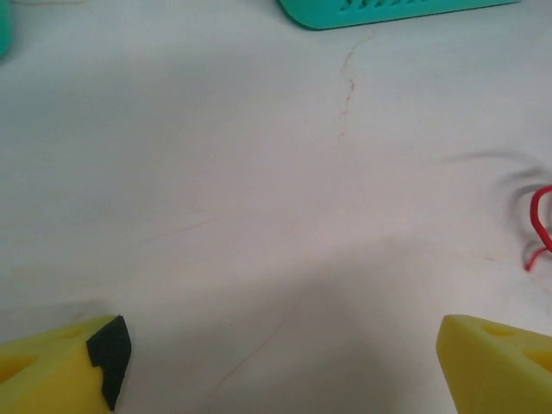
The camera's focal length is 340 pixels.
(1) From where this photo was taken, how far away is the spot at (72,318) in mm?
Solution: approx. 95 millimeters
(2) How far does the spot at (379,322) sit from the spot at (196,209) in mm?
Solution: approx. 74 millimeters
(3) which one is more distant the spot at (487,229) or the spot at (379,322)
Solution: the spot at (487,229)
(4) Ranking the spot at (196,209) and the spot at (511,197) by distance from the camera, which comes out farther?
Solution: the spot at (511,197)
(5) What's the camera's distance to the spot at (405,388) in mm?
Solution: approx. 108 millimeters
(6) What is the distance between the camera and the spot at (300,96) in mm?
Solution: approx. 149 millimeters
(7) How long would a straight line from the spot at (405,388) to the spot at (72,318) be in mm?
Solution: approx. 104 millimeters
